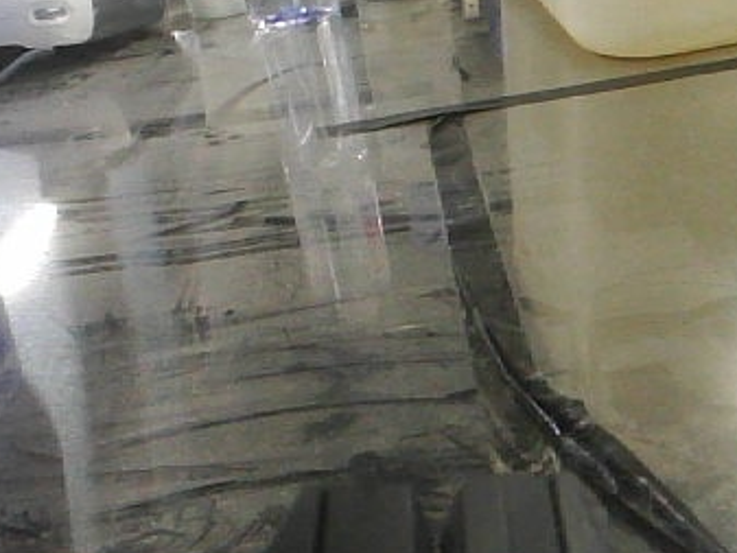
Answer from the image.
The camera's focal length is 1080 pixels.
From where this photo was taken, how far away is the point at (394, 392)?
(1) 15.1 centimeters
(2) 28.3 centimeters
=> 2
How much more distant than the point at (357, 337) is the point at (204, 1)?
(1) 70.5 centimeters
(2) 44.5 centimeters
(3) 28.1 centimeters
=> 2
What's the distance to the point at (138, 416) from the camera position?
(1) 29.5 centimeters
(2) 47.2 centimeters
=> 1
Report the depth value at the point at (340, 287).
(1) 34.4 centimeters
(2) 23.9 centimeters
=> 1
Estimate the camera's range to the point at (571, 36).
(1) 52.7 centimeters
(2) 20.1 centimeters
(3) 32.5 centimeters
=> 1
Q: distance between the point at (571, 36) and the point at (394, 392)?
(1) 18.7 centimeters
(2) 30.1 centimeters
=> 2
